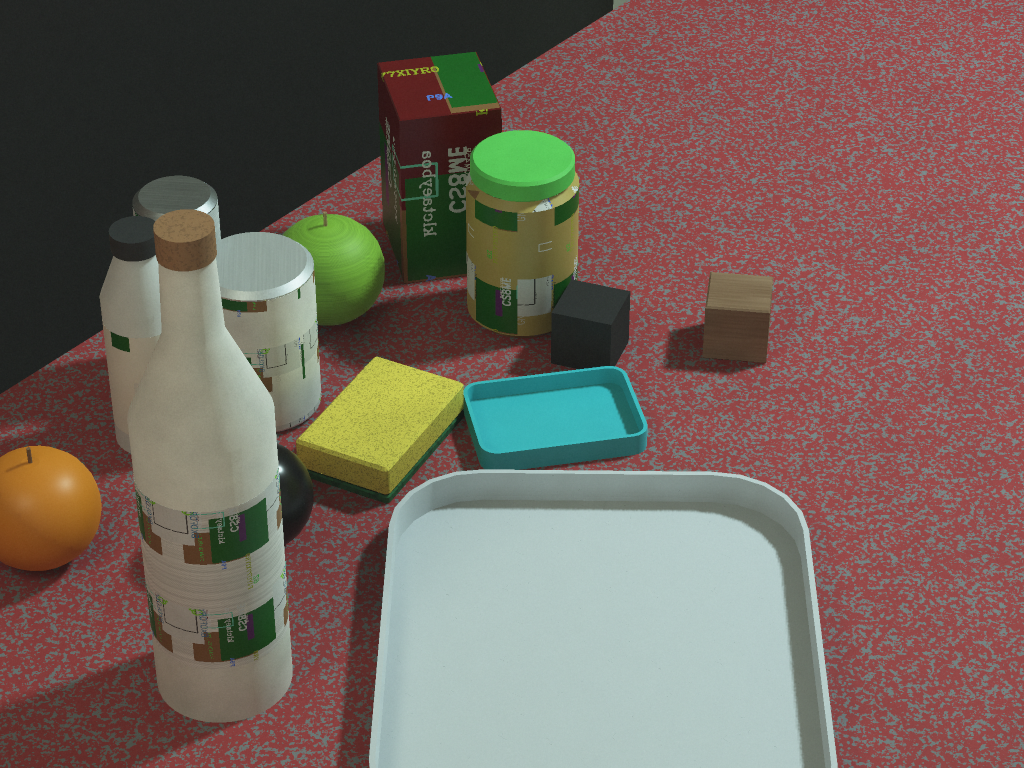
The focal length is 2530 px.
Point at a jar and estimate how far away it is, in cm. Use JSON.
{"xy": [520, 231], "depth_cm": 162.7}
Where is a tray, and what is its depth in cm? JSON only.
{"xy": [554, 418], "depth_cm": 160.9}
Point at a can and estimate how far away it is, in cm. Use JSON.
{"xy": [274, 318], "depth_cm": 154.5}
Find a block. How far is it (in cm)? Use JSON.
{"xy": [589, 326], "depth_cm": 163.3}
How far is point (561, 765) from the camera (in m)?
1.36
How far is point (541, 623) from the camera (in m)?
1.45
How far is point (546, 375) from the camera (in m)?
1.63
